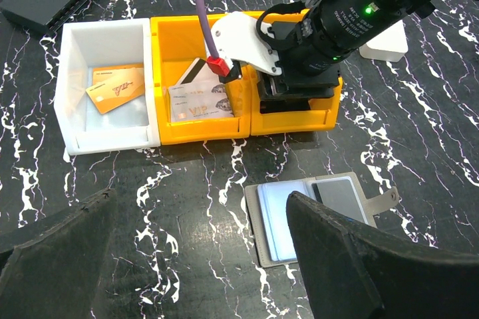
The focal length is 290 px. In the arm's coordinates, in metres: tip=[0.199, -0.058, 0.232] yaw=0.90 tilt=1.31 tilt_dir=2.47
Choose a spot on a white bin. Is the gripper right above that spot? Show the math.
White bin: pixel (105, 43)
Going straight down, the gripper lands at: (197, 254)
Offset right in the picture ≈ -0.143 m
Offset up in the picture ≈ 0.293 m
Picture right, in the arm's axes = (cos(yaw), sin(yaw)) = (cos(0.90), sin(0.90)) = (0.622, 0.783)
Picture up, in the arm's axes = (-sin(yaw), cos(yaw)) = (-0.783, 0.622)
Move = offset right × picture right + offset up × picture up = -0.143 × (0.622, 0.783) + 0.293 × (-0.783, 0.622) = (-0.318, 0.070) m
Target = tip + move = (0.199, -0.058) + (-0.318, 0.070) = (-0.119, 0.012) m
Length of the move = √((-0.318)² + 0.070²) = 0.326 m
Lined up (within 0.02 m)? 0.326 ≥ 0.02, so no
